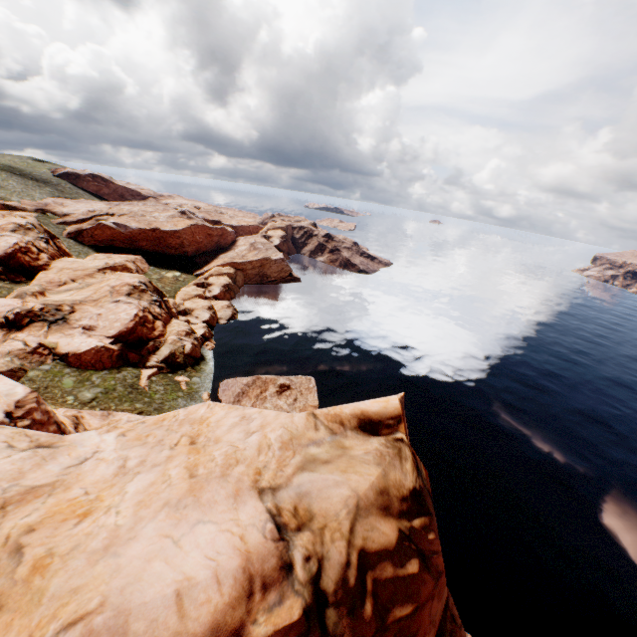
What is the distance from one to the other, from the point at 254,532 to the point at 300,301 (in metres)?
69.0

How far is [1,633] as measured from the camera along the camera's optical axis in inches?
214

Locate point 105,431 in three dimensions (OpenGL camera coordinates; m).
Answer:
(-7.36, -3.89, -10.98)

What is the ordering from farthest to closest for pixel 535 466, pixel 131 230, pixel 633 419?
pixel 131 230, pixel 633 419, pixel 535 466

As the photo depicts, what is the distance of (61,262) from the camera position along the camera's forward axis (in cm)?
5384

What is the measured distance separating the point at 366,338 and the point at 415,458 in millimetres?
51151

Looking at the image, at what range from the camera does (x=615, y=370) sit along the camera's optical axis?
67.3 m

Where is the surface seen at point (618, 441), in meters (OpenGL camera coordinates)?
(43.19, -17.69, -45.84)

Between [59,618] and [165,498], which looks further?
[165,498]

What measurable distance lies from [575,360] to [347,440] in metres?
78.8

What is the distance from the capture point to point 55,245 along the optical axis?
56.2m

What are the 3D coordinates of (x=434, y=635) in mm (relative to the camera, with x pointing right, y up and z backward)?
(3740, -10225, -10273)

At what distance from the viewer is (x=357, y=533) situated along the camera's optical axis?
9523 mm

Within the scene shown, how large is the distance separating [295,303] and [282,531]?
6719cm

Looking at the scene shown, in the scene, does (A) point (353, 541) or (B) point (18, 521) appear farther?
(A) point (353, 541)

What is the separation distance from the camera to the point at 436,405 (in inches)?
1857

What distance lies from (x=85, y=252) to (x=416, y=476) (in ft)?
252

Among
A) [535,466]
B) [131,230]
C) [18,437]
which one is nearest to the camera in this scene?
[18,437]

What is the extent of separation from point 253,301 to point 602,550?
213 ft

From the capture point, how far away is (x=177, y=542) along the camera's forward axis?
25.5ft

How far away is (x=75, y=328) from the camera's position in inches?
1590

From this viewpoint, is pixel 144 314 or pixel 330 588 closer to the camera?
pixel 330 588

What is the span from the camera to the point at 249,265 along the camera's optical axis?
258 feet
